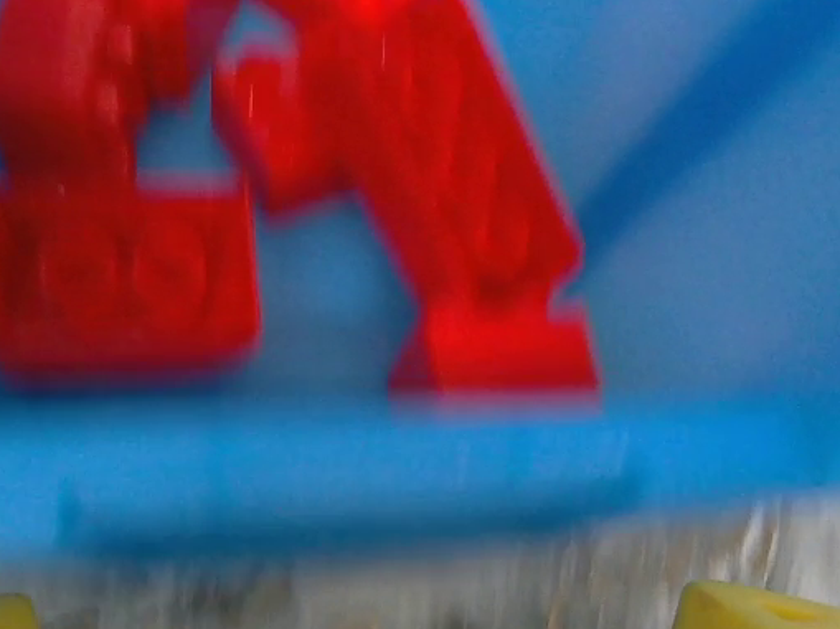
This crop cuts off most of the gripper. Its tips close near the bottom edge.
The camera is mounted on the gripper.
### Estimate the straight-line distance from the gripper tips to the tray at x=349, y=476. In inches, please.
1.0

